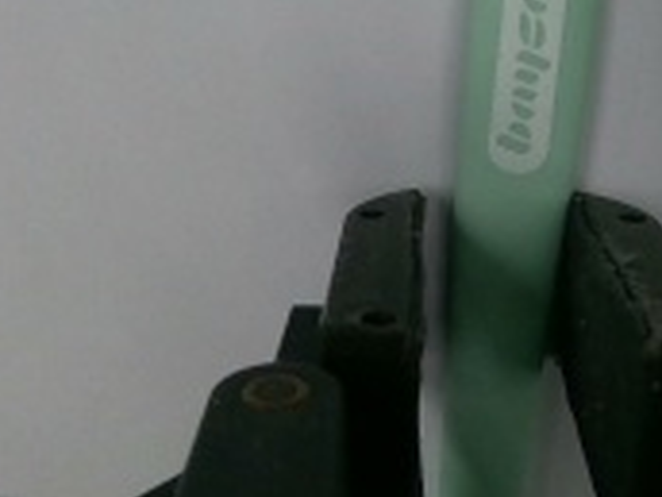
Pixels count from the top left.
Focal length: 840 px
Give the depth of the mint-green utensil handle at pixel (x=529, y=82) relative to the camera. Answer in inches. Just the number.
=> 3.9
In this picture, how far from the camera is the spot at pixel (x=344, y=94), in inches? Just the number.
=> 4.2
Need depth of the spot at pixel (x=13, y=287) from the camera. Answer in inches. Just the number.
=> 4.7
Tell me the distance between the camera and the spot at pixel (x=640, y=441). Answer in inches. Just the number.
=> 2.6
